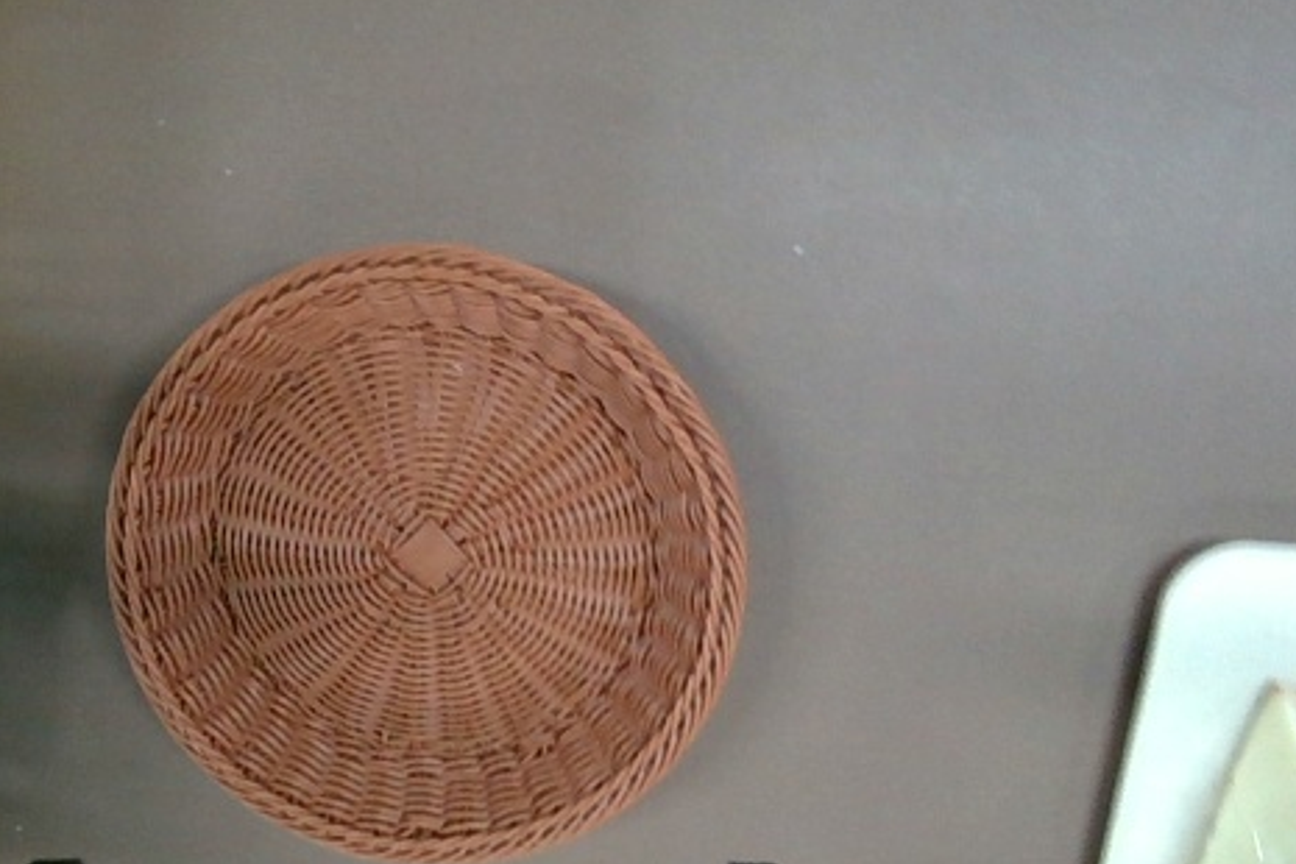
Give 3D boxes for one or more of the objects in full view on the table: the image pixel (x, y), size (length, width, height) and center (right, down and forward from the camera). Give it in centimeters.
- round wicker basket: [430, 553], [28.1, 28.0, 5.9], [-10.4, 6.0, 50.2] cm

